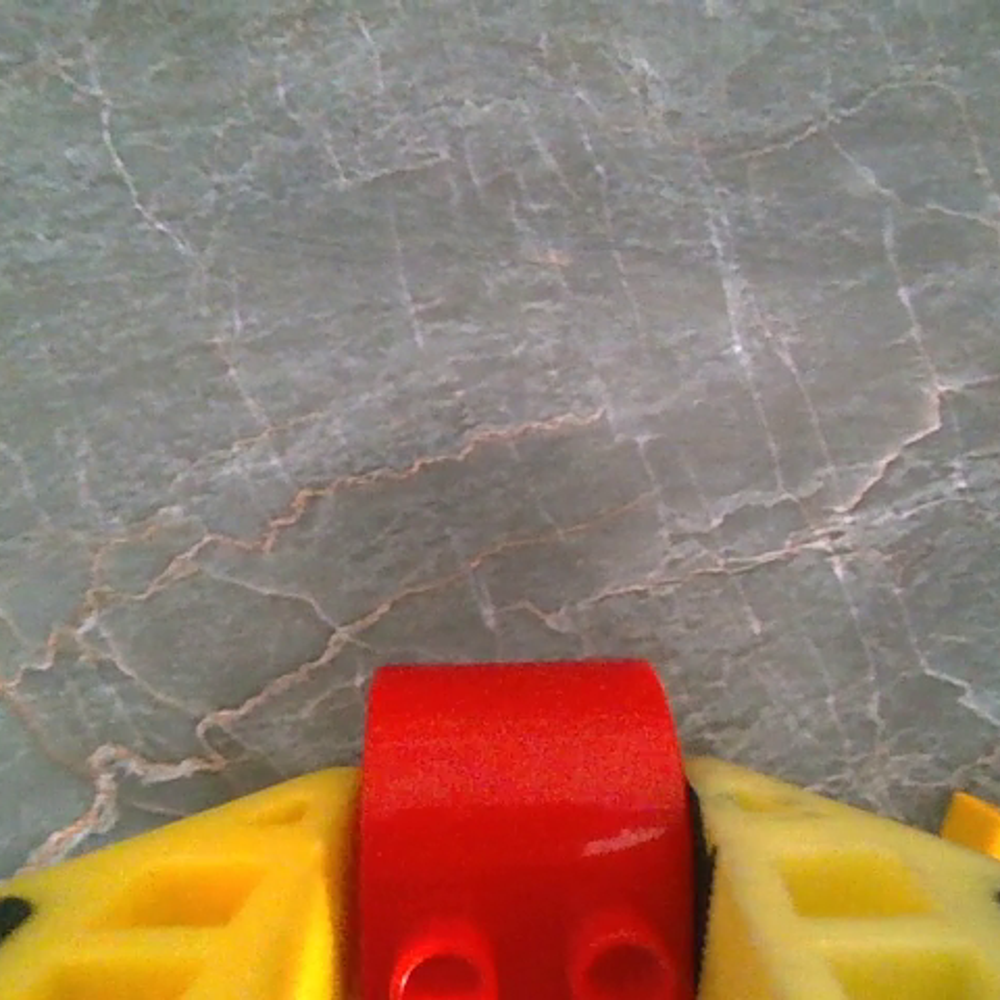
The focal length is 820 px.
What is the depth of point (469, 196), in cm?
9.4
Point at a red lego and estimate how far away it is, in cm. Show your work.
Position in the image: (523, 853)
Endpoints: (359, 830), (688, 830)
Size in the image = 688 - 359 = 329 px
Real size ~ 3.1 cm
Depth = focal length * real size / size in the image = 820 * 3.1 / 329 = 7.7 cm
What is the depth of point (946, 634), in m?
0.099
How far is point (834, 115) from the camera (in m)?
0.097
